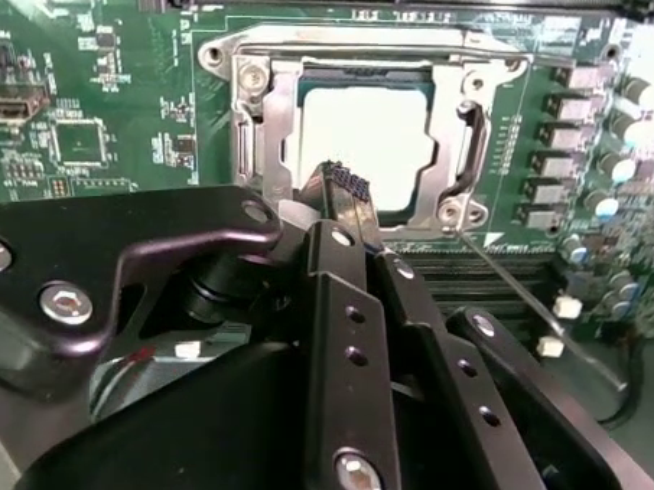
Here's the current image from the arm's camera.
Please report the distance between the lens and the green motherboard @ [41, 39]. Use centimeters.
16.5 centimeters.
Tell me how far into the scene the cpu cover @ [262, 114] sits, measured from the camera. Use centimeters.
18.2 centimeters.
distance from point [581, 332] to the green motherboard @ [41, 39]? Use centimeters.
23.8 centimeters.
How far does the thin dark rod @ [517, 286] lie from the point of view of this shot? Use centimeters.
22.4 centimeters.
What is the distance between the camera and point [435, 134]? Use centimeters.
18.7 centimeters.
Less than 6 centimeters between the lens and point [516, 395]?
No.
